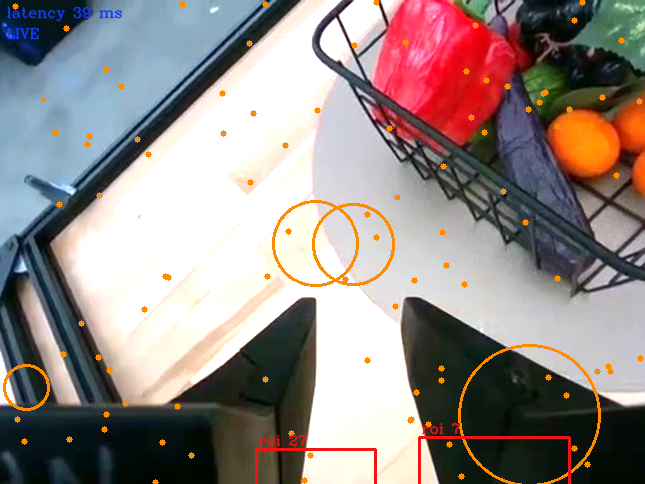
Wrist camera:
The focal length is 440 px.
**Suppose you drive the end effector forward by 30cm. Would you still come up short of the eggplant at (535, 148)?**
no

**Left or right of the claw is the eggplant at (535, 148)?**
right

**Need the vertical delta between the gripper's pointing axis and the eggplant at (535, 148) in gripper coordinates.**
2.3cm up

